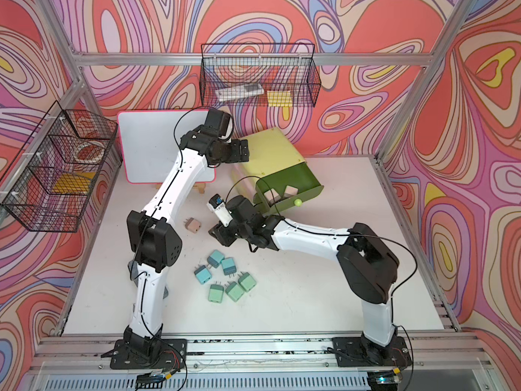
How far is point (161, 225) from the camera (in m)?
0.53
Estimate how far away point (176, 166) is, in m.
0.60
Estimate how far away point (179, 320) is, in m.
0.85
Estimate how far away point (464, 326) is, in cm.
82.9
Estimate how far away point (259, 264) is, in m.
0.92
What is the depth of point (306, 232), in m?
0.59
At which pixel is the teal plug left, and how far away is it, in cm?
(202, 272), 87.4 cm
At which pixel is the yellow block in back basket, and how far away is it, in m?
(275, 96), 0.923 m
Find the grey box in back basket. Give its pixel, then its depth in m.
(247, 89), 0.901 m
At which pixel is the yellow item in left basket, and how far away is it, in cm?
(65, 183), 72.8 cm
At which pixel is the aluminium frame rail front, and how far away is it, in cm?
(88, 352), 76.2 cm
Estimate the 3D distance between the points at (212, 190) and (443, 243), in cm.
81.1
